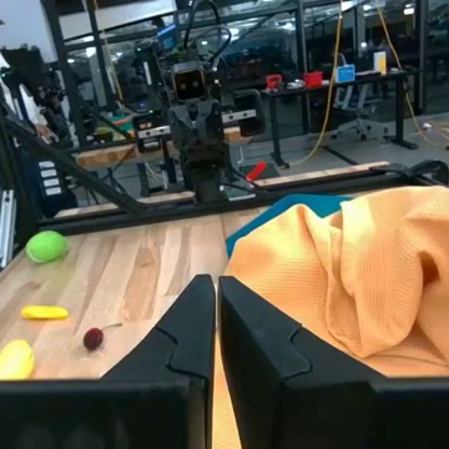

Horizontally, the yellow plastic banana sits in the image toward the left.
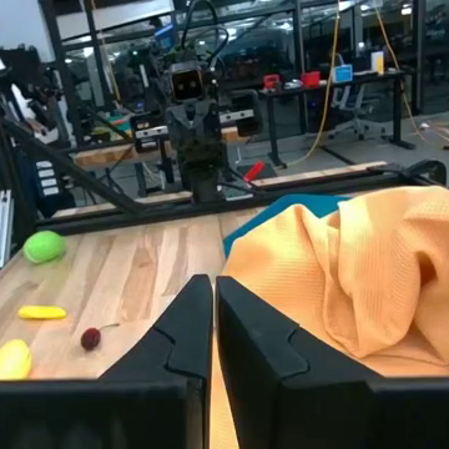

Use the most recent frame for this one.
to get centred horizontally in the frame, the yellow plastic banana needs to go right.
